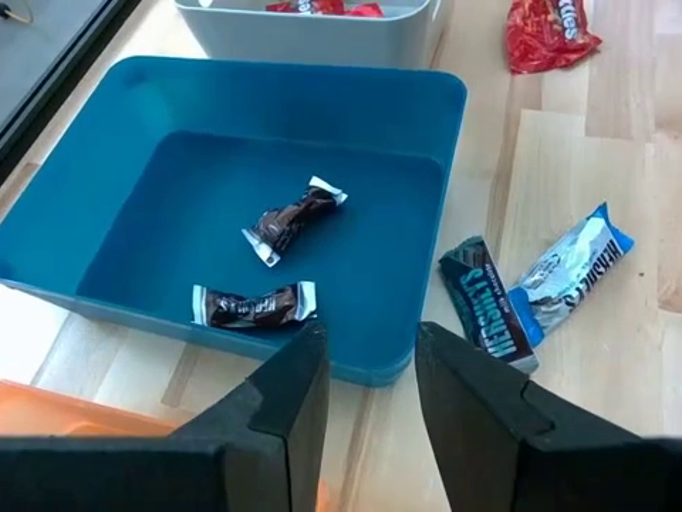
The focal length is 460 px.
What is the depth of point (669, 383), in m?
0.234
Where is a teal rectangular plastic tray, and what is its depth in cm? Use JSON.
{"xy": [128, 169], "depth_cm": 35.5}
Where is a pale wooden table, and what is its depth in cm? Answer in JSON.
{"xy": [641, 384], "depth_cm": 23.6}
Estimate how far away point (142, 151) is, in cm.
36.6
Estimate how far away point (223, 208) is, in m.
0.337
